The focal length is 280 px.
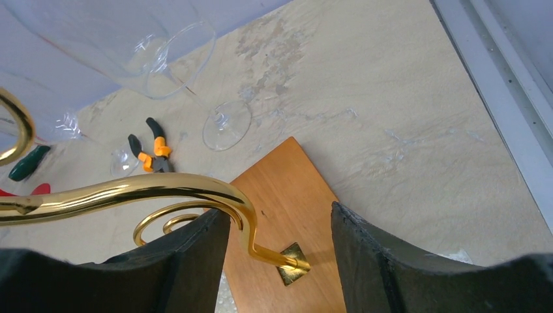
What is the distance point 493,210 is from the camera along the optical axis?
19.9 cm

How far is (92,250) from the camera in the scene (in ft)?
1.243

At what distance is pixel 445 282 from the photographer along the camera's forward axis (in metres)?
0.045

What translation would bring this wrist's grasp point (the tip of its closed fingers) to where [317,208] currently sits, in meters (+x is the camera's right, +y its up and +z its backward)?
(0.031, -0.014, -0.089)

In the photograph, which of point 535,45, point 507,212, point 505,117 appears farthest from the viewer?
point 535,45

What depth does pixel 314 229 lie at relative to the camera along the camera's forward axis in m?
0.230

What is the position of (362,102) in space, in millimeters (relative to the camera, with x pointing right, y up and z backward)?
(82, 59, -287)

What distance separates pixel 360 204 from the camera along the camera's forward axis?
0.244 meters

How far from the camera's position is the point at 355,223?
109 mm

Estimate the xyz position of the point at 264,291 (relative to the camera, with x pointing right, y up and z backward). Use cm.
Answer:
(-1.4, -10.5, -22.7)

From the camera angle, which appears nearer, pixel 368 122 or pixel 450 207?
pixel 450 207

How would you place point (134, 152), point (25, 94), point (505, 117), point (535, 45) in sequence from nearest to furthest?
1. point (505, 117)
2. point (535, 45)
3. point (25, 94)
4. point (134, 152)

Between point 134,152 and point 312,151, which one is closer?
point 312,151

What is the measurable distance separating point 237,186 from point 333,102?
0.135 meters

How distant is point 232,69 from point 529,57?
33.7cm

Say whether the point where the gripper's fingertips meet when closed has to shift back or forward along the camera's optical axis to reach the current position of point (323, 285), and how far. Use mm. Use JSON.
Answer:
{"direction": "forward", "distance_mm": 61}

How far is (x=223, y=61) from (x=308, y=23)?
13.9cm

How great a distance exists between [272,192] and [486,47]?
0.246 m

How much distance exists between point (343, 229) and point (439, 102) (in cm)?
19.7

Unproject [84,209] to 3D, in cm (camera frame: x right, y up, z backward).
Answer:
(-6.6, -1.6, -9.4)

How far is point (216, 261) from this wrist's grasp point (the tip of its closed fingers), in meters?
0.042

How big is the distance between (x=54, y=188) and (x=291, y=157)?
1.560ft

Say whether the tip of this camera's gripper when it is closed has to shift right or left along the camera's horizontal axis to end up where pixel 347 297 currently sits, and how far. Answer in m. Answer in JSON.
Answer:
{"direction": "right", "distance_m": 0.027}

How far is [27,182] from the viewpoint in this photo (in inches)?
22.07

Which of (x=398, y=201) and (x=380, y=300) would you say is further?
(x=398, y=201)

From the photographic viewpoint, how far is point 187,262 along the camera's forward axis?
0.270 feet

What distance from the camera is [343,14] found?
14.03 inches
